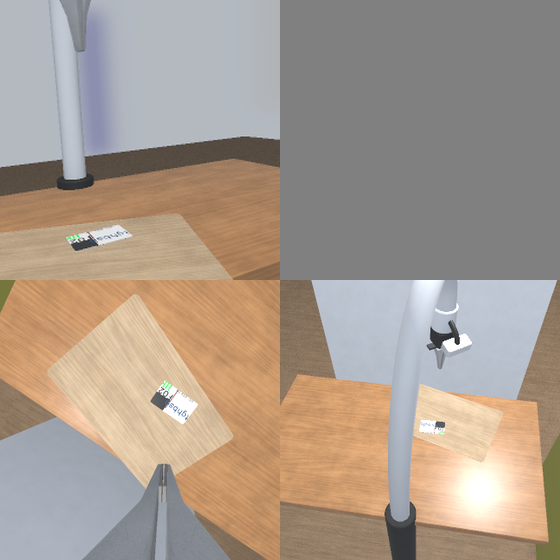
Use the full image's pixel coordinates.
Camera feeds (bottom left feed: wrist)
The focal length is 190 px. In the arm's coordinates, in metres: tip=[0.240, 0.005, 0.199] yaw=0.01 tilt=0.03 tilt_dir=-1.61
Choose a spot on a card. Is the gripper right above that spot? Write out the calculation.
Card: pixel (173, 402)
Where the gripper would land: (166, 404)
Gap right in the image ≈ 0.014 m
Gap up in the image ≈ 0.004 m
Image right, in the arm's axes = (cos(yaw), sin(yaw)) = (cos(0.01), sin(0.01)) = (1.000, 0.010)
Image up, in the arm's axes = (-sin(yaw), cos(yaw)) = (-0.010, 1.000)
Move = gap right × image right + gap up × image up = 0.014 × (1.000, 0.010) + 0.004 × (-0.010, 1.000) = (0.014, 0.004) m
New position = tip + move = (0.240, 0.005) + (0.014, 0.004) = (0.254, 0.009) m
Distance to move = √(0.014² + 0.004²) = 0.015 m
Lined up (within 0.02 m)? 0.015 < 0.02, so yes
